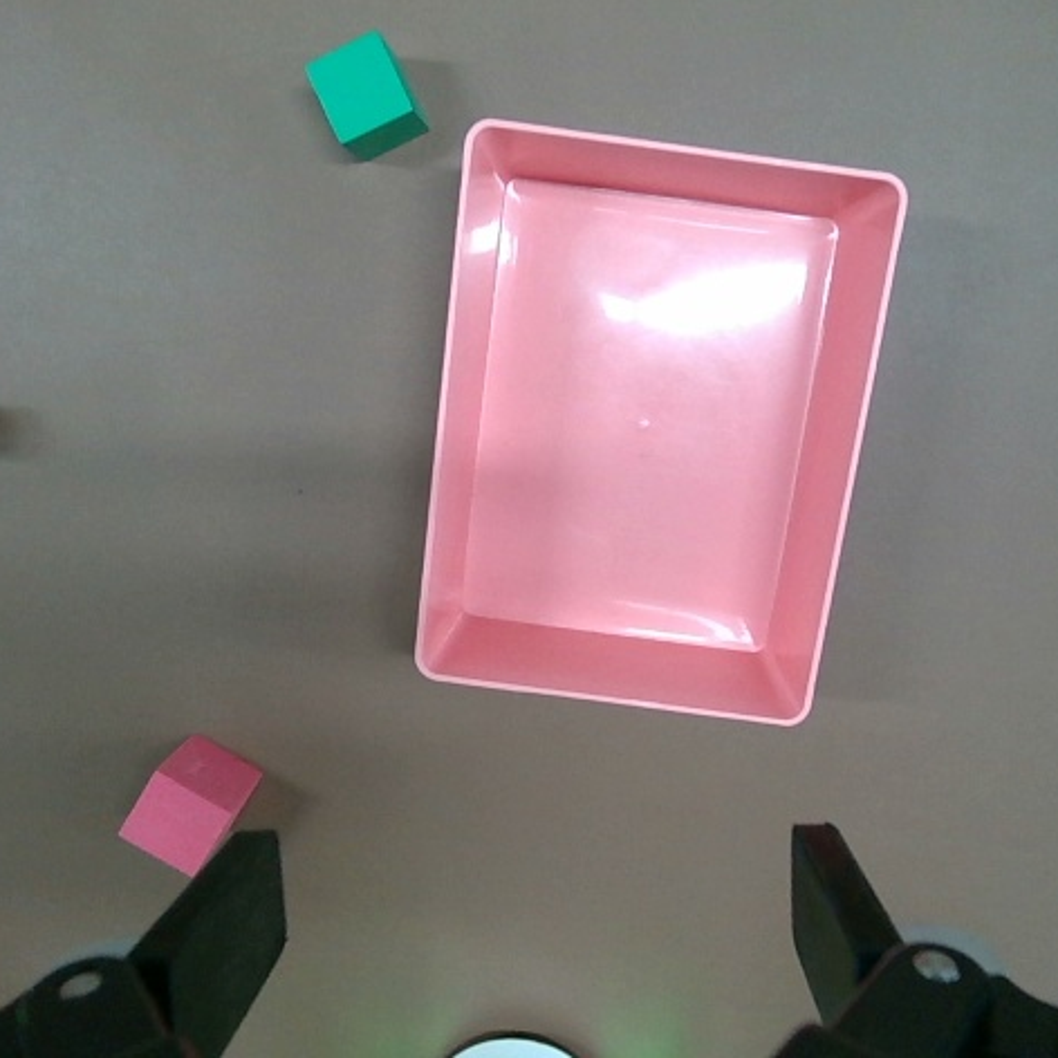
Question: Reading the picture as a north-up map, is the pink cube near (198, 790) further north than the green cube near (357, 81)? Return JSON.
Answer: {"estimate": "no"}

Question: If the gripper ignored the item closer to the image's top edge, which of the pink cube near (198, 790) or the green cube near (357, 81) would it pick? Return JSON.
Answer: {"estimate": "the pink cube"}

Question: Put a dot at the midpoint of the green cube near (357, 81) and the pink cube near (198, 790): is the pink cube near (198, 790) to the dot's left or right? Return JSON.
Answer: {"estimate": "left"}

Question: Which side of the green cube near (357, 81), right or left, should a spoon go if it must sit between the green cube near (357, 81) and the pink cube near (198, 790) in the picture? Return JSON.
Answer: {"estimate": "left"}

